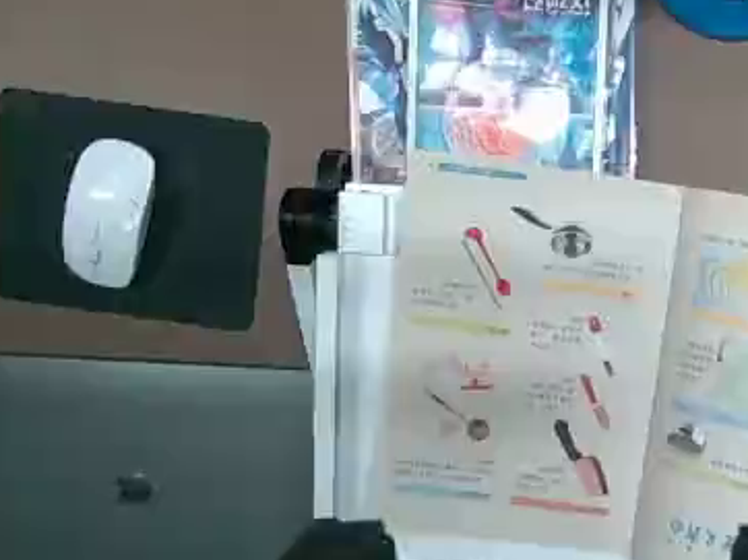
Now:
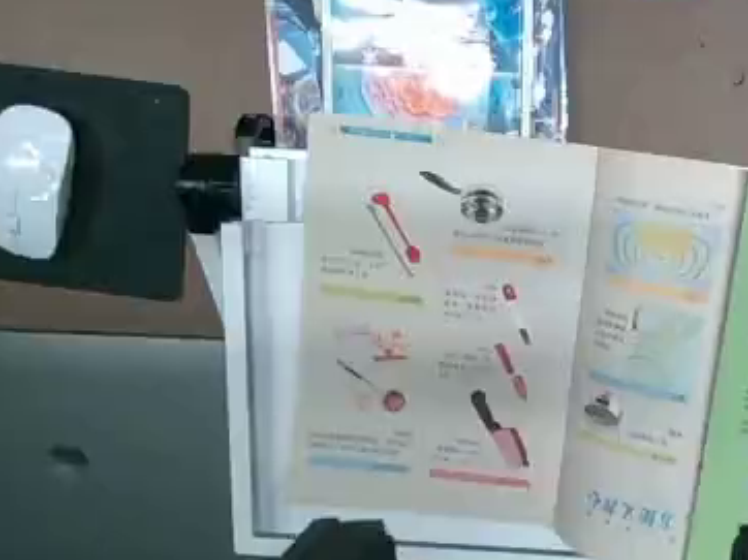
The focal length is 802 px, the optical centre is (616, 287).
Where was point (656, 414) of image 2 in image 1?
[739, 443]
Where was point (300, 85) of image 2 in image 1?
[379, 123]
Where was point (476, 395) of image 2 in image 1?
[559, 424]
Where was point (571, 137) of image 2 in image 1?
[643, 176]
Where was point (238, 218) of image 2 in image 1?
[334, 249]
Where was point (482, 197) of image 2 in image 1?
[572, 232]
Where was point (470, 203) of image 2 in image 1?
[560, 238]
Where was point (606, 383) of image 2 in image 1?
[690, 413]
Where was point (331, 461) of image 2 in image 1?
[415, 489]
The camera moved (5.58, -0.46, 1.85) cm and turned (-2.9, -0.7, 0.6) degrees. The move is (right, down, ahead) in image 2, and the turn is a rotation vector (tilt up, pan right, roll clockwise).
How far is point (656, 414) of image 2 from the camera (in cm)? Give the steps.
Same point in image 1: (739, 443)
Lens distortion: small
With the camera's turn undone = (739, 443) rotated by (2.9, 0.7, -0.6) degrees = (749, 400)
Parallax in x = 749 - 656 = 93 px
Pixels from centre = 749 - 616 = 133 px
Depth = (focal length · move right - pixels from centre · move ahead) / parallax = (802 · 5.58 - 133 · 1.85) / 93 = (4475.16 - 246.05) / 93 = 4229.11 / 93 = 45.5 cm
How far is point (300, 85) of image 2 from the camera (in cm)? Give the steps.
Same point in image 1: (379, 123)
Lens distortion: small
With the camera's turn undone = (379, 123) rotated by (2.9, 0.7, -0.6) degrees = (385, 83)
Parallax in x = 385 - 300 = 85 px
Pixels from centre = 385 - 616 = -231 px
Depth = (focal length · move right - pixels from centre · move ahead) / parallax = (802 · 5.58 - (-231) · 1.85) / 85 = (4475.16 - (-427.35)) / 85 = 4902.51 / 85 = 57.7 cm
